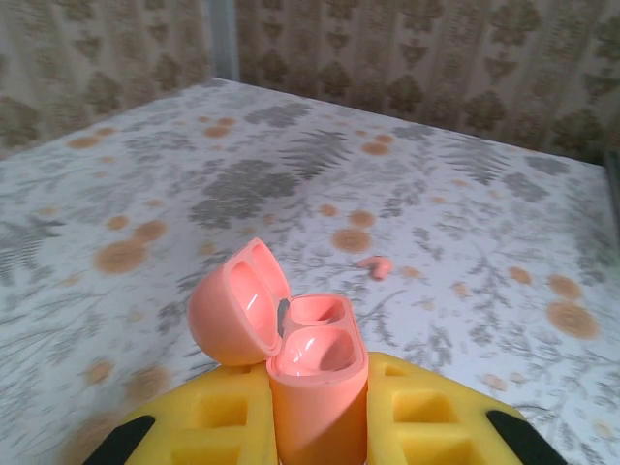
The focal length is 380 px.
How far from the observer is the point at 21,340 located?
0.896 ft

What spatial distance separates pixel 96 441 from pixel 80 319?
0.103m

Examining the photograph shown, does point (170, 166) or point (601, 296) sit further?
point (170, 166)

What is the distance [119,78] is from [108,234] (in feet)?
1.256

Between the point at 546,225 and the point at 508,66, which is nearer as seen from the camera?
the point at 546,225

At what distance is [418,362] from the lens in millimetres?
276

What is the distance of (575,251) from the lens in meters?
0.387

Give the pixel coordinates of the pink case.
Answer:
(317,372)

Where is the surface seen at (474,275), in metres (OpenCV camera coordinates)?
(0.150, 0.040, 0.352)

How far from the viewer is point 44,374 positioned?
9.99 inches

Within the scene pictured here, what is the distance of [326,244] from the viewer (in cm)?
37.6

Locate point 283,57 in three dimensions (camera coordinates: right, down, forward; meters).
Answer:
(-0.060, -0.353, 0.757)

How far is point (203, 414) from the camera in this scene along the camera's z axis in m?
0.069

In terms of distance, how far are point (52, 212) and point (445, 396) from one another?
17.56 inches

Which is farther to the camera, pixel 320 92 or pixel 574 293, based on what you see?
pixel 320 92

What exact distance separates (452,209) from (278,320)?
389 millimetres

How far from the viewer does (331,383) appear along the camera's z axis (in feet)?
0.226

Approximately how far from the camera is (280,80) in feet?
2.586
